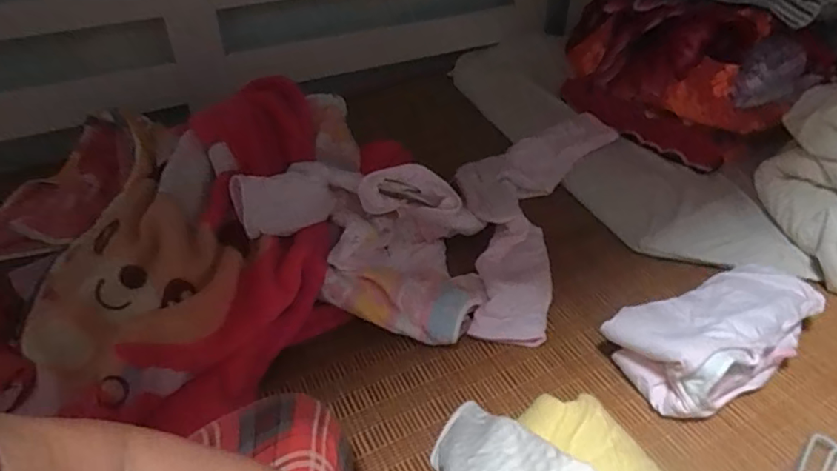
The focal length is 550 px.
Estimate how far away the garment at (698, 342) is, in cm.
67.8
